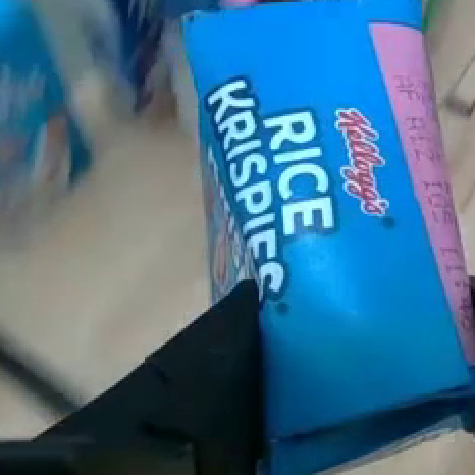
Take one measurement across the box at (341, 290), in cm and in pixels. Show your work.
Physical span ≈ 7.0 cm
Endpoints: (290, 3), (371, 456)
Apparent span = √((371 - 290)² + (456 - 3)²) = 460 px
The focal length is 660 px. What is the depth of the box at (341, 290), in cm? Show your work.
Distance = focal length · physical span / apparent span = 660 · 7.0 / 460 = 10.0 cm
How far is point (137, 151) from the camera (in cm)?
51.3
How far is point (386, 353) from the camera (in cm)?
8.7
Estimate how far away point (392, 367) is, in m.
0.09
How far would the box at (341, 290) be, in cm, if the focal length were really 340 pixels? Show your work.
Distance = focal length · physical span / apparent span = 340 · 7.0 / 460 = 5.2 cm
